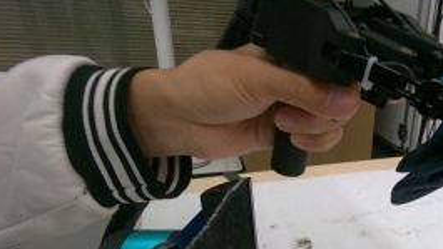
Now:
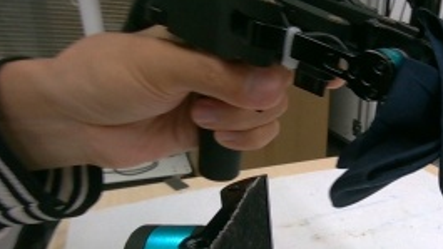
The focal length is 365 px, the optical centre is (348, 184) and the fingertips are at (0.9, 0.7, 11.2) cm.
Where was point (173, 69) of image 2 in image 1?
[268, 83]
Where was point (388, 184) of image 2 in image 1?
[440, 188]
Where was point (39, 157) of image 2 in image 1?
[152, 148]
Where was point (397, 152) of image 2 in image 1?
out of view
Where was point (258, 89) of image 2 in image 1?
[337, 103]
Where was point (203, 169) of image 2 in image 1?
[274, 165]
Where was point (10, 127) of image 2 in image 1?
[136, 123]
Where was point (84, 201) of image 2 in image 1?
[176, 186]
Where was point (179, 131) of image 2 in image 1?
[260, 132]
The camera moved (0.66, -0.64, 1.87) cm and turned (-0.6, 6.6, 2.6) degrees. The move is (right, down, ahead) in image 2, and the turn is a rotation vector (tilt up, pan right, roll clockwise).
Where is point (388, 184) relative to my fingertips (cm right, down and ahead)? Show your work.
Same point in image 1: (440, 188)
Lens distortion: small
Without the rotation = (440, 188) rotated by (0.6, -6.6, -2.6) degrees = (396, 181)
Disparity in x = 396 - 388 = 8 px, too small to triangulate
Depth by eye ≈ 12.2 cm
Right of the camera = (x - centre x) * depth / focal length = (388 - 348) * 12.2 / 365 = 1.3 cm
Down from the camera = (y - centre y) * depth / focal length = (184 - 184) * 12.2 / 365 = 0.0 cm
Offset = (right, down, depth) - fingertips = (1.3, 0.0, 12.2) - (0.9, 0.7, 11.2) = (0.4, -0.7, 1.0) cm
If I closed now, would that point be between the fingertips? maybe
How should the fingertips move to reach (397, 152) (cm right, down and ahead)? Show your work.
Same point in image 1: out of view, so can't triangulate
Depth by eye ≈ 11.5 cm
Right of the camera = (x - centre x) * depth / focal length = (397 - 348) * 11.5 / 365 = 1.5 cm
Down from the camera = (y - centre y) * depth / focal length = (152 - 184) * 11.5 / 365 = -1.0 cm
Offset = (right, down, depth) - fingertips = (1.5, -1.0, 11.5) - (0.9, 0.7, 11.2) = (0.6, -1.7, 0.3) cm
If I closed now, would that point be between the fingertips? maybe
